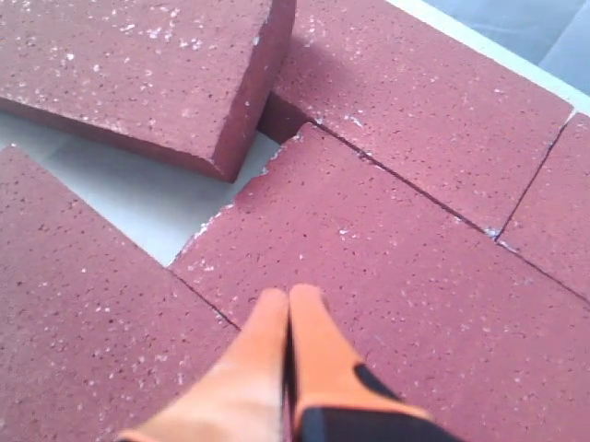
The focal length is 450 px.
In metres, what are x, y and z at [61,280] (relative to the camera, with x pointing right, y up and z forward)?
(-0.112, -0.038, 0.221)

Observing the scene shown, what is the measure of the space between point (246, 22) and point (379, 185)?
0.370ft

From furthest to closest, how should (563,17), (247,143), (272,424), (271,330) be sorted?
(563,17) > (247,143) > (271,330) > (272,424)

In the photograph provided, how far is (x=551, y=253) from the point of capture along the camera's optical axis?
0.24 meters

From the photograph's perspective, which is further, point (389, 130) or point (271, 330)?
point (389, 130)

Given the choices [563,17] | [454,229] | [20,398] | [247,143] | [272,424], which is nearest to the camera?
[272,424]

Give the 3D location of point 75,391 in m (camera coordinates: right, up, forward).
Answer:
(-0.095, -0.083, 0.200)

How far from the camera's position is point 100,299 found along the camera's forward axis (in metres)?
0.22

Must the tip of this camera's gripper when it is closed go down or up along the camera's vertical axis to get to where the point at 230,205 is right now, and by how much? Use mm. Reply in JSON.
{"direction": "up", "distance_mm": 29}

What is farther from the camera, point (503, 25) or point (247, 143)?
point (503, 25)

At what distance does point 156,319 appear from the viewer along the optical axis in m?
0.21

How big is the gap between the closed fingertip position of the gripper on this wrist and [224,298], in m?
0.11

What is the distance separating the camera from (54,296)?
218 millimetres

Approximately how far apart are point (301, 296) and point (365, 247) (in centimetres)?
13.5

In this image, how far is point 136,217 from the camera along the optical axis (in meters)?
0.29

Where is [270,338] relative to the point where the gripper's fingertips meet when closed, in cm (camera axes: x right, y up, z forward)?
(-0.4, 0.5, -3.1)

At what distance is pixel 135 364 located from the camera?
20.6 centimetres

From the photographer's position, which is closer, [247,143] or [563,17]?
[247,143]

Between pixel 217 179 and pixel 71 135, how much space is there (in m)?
0.11

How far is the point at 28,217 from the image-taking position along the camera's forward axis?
0.23 metres

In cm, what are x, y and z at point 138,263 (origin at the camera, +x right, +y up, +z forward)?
(-7.7, -3.1, 22.7)

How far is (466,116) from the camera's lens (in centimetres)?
28.2

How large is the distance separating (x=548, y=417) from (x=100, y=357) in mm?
204

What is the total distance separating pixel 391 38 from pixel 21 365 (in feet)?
0.93

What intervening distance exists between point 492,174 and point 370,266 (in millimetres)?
94

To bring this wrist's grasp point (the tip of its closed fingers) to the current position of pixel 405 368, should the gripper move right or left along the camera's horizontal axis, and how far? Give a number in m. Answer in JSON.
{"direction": "right", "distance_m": 0.052}

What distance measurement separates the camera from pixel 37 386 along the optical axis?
200 mm
